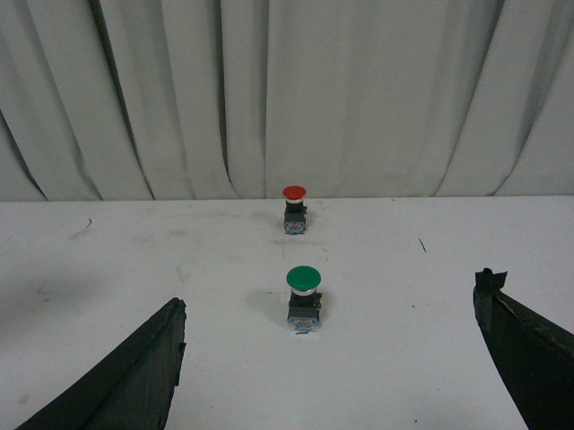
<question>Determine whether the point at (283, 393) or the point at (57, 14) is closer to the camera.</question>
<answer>The point at (283, 393).</answer>
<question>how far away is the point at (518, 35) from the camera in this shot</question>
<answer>522 millimetres.</answer>
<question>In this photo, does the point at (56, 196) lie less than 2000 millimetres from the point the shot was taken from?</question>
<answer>Yep.</answer>
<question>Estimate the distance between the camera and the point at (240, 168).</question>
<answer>673 millimetres.</answer>
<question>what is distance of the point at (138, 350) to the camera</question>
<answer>75 millimetres.</answer>
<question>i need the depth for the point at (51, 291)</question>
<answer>502 millimetres.</answer>
